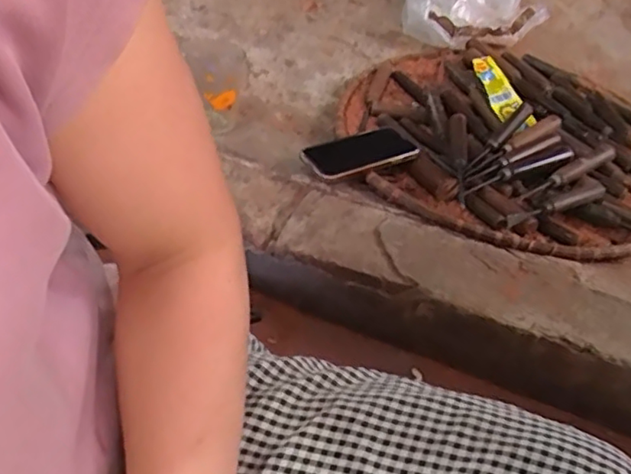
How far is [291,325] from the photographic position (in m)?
0.71

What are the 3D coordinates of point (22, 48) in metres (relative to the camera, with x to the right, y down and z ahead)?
(-0.086, -0.055, 0.178)

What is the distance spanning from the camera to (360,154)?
77.5 cm

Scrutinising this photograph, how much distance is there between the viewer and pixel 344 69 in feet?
3.28

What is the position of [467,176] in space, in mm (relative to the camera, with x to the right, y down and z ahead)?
(192, -75, 751)

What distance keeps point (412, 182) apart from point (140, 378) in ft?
1.65

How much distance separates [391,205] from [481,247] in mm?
115

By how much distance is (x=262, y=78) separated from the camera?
950 millimetres

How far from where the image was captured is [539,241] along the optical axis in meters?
0.69

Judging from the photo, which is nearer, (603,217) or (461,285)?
(461,285)

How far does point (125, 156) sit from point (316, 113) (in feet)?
2.21

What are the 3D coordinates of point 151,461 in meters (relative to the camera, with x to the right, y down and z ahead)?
(-0.084, 0.115, 0.317)

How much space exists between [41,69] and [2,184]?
1.57 inches

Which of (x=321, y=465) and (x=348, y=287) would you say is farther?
(x=348, y=287)

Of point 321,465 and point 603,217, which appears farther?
point 603,217

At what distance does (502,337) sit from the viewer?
621 millimetres

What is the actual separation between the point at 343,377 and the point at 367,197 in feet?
1.11

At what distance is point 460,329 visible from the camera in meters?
0.64

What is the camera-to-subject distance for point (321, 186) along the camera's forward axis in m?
0.74

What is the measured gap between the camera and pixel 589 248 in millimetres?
688

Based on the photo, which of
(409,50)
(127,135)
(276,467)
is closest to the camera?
(127,135)

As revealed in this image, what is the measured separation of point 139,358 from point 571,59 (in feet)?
3.24

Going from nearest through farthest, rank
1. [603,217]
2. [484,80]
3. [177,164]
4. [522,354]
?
[177,164]
[522,354]
[603,217]
[484,80]
